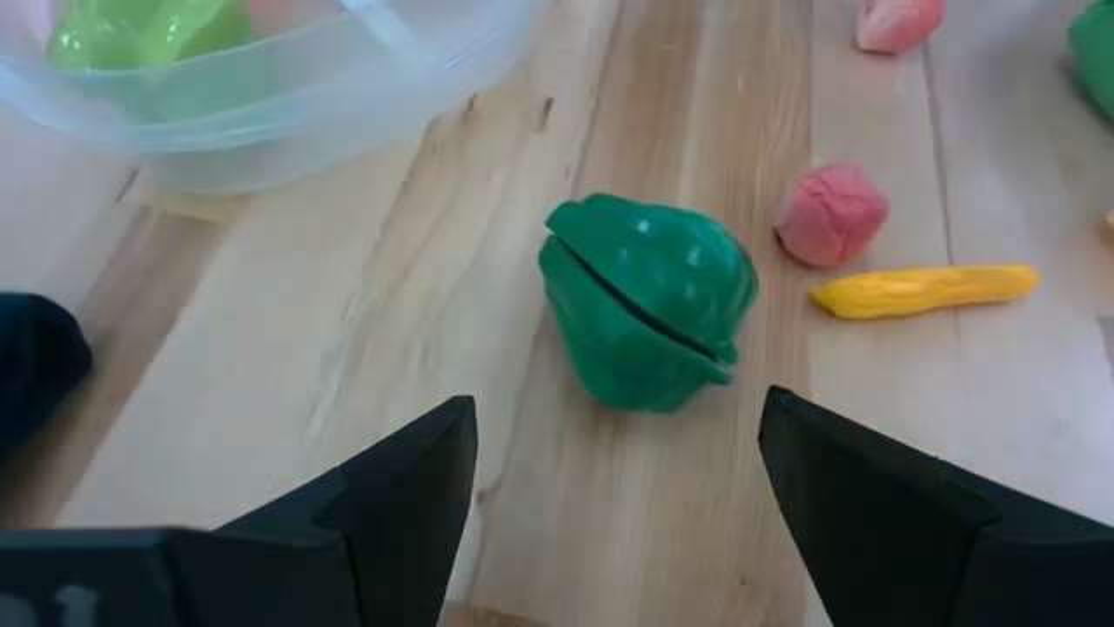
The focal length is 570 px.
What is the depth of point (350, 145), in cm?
18.3
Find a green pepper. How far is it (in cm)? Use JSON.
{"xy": [648, 300], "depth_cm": 11.9}
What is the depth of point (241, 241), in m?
0.166
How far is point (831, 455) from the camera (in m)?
0.082
